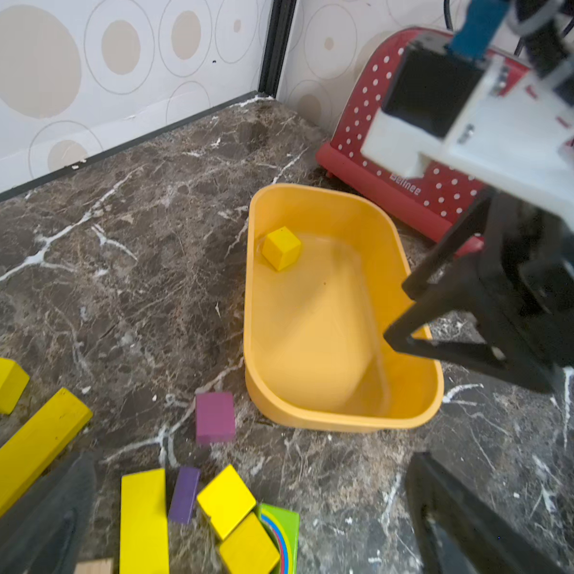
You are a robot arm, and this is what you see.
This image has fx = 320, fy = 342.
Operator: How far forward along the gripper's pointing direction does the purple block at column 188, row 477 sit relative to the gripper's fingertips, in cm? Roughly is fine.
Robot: 8 cm forward.
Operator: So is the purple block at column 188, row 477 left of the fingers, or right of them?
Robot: Confirmed: left.
